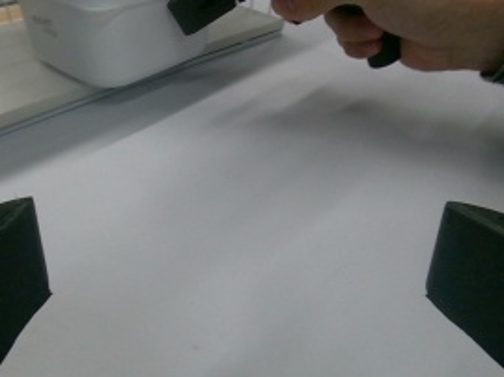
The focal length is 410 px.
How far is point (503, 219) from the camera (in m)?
0.080
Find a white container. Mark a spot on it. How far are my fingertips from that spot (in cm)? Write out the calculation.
Where the fingertips would meet: at (245, 247), depth ≈ 11.2 cm
White container: at (111, 41), depth ≈ 25.4 cm
Ahead = object depth - fingertip depth = 25.4 - 11.2 = 14.2 cm
Right of the fingertips ≈ -7.1 cm
Down from the fingertips ≈ -12.1 cm
Distance = sqrt(ahead^2 + right^2 + down^2) = sqrt(14.2^2 + (-7.1)^2 + (-12.1)^2) = 20.0 cm
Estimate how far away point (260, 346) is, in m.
0.164
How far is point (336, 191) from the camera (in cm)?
23.8
